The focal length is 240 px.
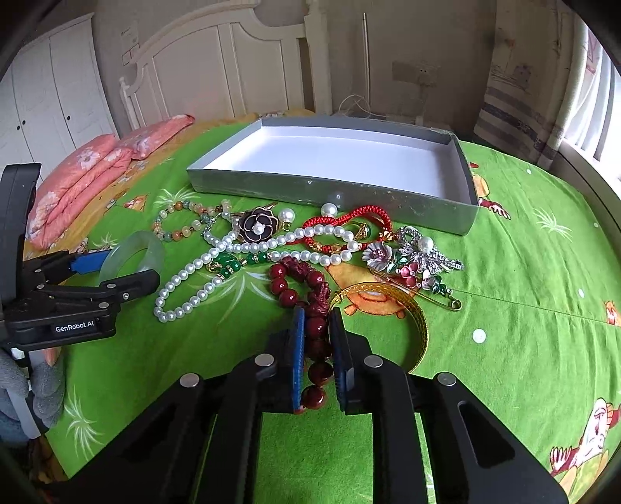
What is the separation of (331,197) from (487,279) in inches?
5.58

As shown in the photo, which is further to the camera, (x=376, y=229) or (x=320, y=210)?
(x=320, y=210)

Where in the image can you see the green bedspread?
(524, 271)

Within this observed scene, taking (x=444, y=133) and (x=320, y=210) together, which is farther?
(x=444, y=133)

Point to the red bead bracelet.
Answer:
[311, 310]

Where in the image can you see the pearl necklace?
(233, 264)

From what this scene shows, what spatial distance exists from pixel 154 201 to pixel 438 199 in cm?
31.9

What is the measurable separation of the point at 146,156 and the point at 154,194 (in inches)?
39.80

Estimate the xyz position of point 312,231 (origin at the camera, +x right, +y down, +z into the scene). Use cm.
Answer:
(0.0, -1.8, 17.2)

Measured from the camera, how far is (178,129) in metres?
1.074

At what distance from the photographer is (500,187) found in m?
0.217

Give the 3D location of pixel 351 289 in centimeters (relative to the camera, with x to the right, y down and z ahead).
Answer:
(2.5, 2.1, 15.1)

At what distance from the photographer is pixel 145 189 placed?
297 millimetres

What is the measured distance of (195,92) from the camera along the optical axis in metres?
0.997

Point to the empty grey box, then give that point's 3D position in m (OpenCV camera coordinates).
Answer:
(435, 211), at (0.094, -0.034, 0.164)

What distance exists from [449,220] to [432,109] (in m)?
0.948

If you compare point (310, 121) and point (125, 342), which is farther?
point (310, 121)

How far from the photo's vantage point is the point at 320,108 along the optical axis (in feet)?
2.998

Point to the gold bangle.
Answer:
[417,330]

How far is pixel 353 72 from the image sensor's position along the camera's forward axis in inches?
30.87

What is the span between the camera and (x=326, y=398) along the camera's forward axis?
0.353 feet

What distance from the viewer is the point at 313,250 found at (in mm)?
175
